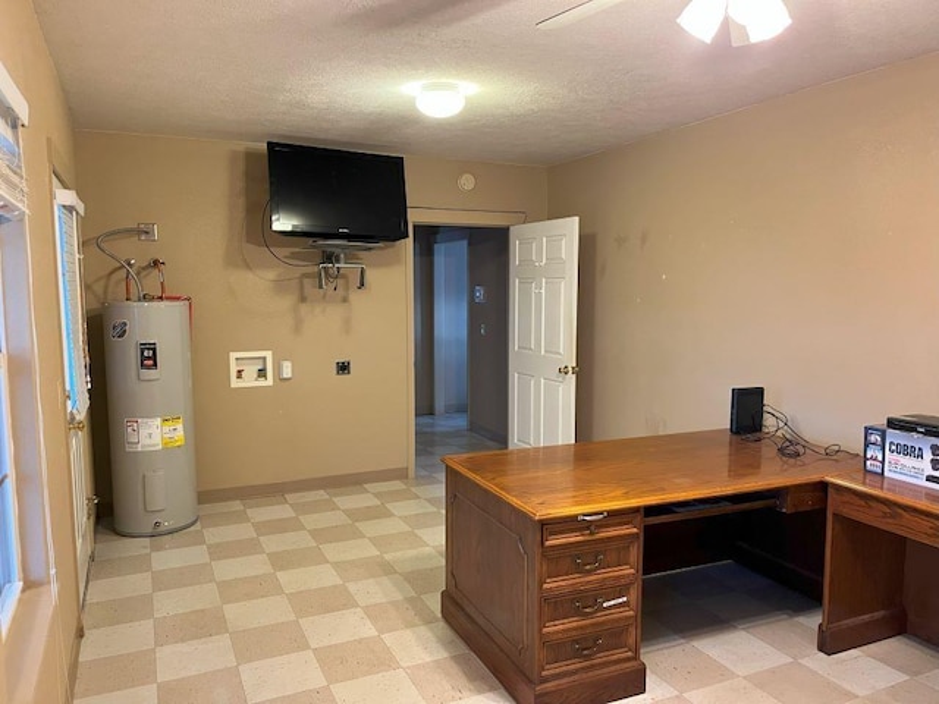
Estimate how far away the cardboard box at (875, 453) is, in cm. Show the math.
Edges: (875, 424), (872, 473)
Physical span ≈ 19.9 cm
Span in pixels = √((875 - 872)² + (473 - 424)²) = 49 px
Focal length ≈ 680 px
Depth = focal length · physical span / span in pixels = 680 · 19.9 / 49 = 276.2 cm
